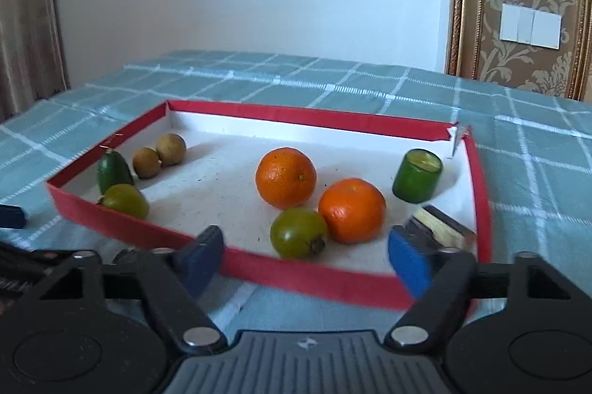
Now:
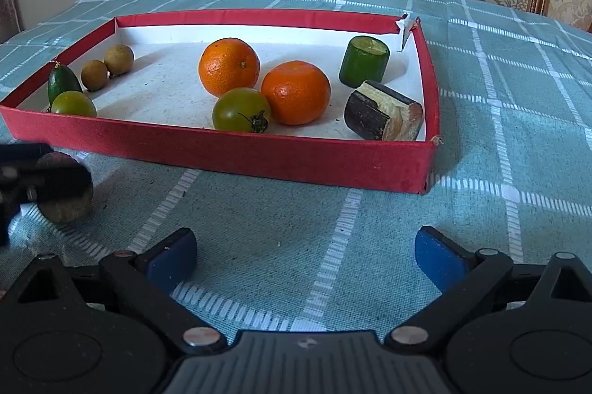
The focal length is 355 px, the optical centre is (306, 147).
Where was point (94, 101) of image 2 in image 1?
[146, 191]
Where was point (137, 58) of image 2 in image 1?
[189, 148]
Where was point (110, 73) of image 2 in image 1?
[161, 162]
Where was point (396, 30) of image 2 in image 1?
[447, 137]
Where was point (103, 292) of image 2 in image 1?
on the gripper
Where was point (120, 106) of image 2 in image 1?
[172, 202]
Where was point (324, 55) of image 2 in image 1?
[377, 163]
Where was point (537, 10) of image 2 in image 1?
[576, 92]
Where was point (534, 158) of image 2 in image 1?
[574, 272]
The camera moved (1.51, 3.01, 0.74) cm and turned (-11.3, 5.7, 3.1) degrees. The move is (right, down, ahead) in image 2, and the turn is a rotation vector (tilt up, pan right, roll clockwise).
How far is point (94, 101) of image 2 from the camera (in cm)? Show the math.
Match in image 1: (146, 191)
Lens distortion: too large to triangulate
Depth by eye ~ 25.8 cm
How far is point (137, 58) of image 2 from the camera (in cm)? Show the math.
Match in image 1: (189, 148)
Lens distortion: too large to triangulate
Depth by eye ~ 31.7 cm
